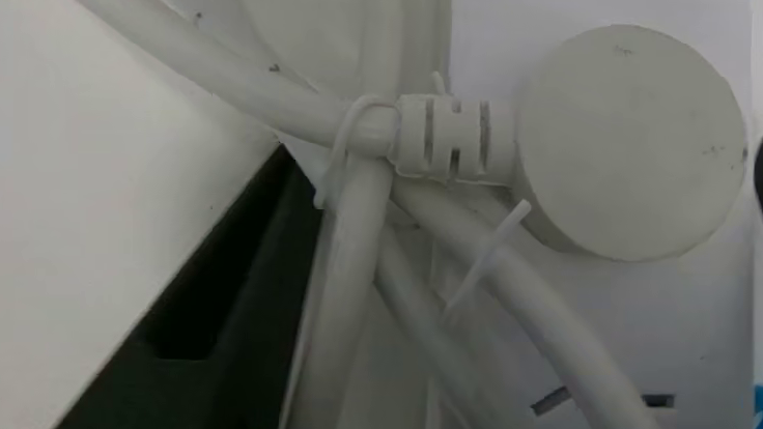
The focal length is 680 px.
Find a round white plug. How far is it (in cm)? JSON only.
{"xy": [627, 125], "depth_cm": 8.8}
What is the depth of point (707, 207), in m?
0.088
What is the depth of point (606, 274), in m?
0.095
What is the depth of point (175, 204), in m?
0.125
